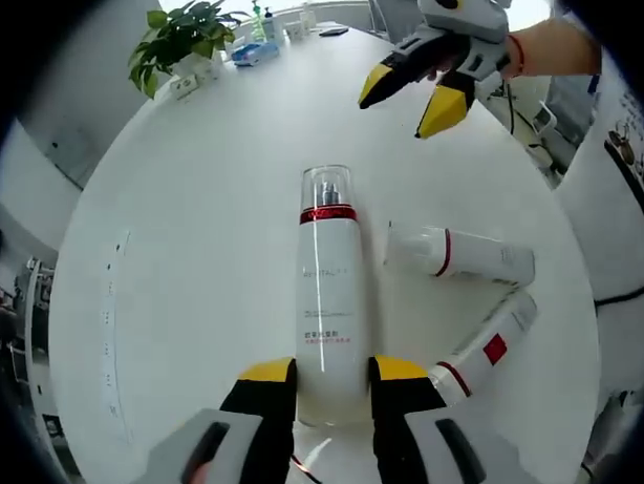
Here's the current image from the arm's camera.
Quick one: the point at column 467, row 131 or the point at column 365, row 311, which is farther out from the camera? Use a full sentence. Given the point at column 365, row 311 and the point at column 467, row 131, the farther one from the lens is the point at column 467, row 131.
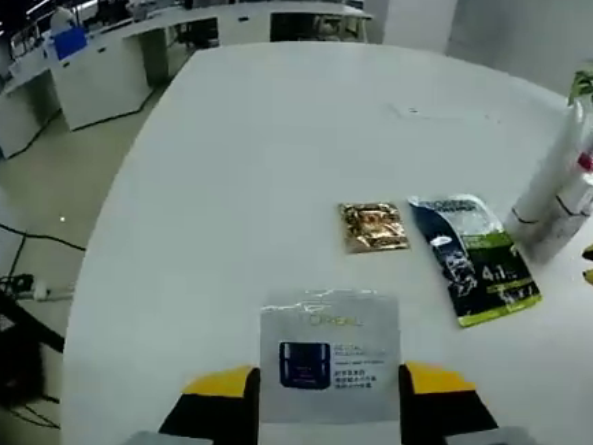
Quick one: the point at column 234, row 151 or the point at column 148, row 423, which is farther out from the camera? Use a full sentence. Given the point at column 148, row 423 and the point at column 234, row 151, the farther one from the lens is the point at column 234, row 151.
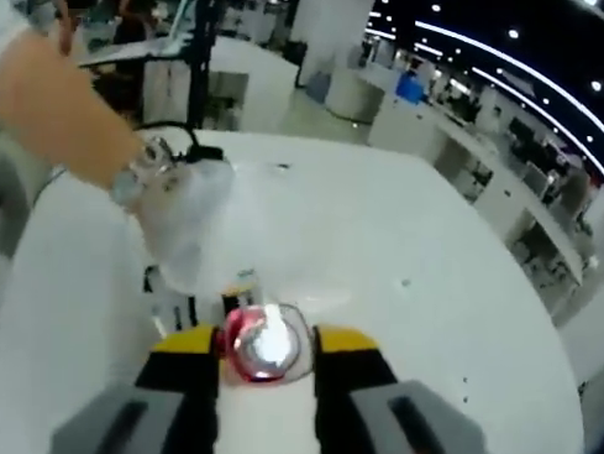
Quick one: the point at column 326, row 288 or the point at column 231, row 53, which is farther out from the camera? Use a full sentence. Given the point at column 231, row 53 and the point at column 326, row 288, the farther one from the lens is the point at column 231, row 53.
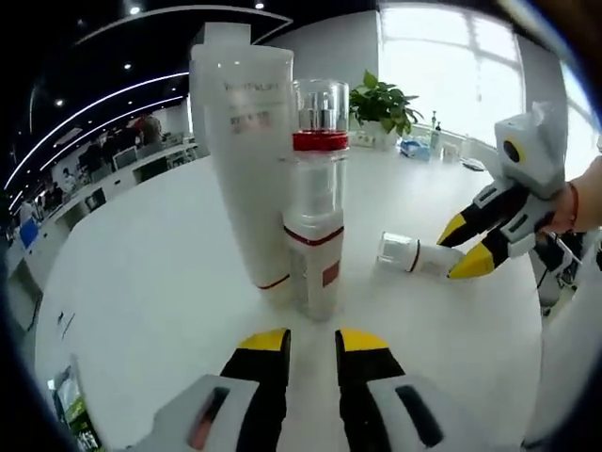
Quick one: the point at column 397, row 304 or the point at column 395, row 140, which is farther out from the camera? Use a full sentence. Given the point at column 395, row 140 and the point at column 397, row 304, the farther one from the lens is the point at column 395, row 140.
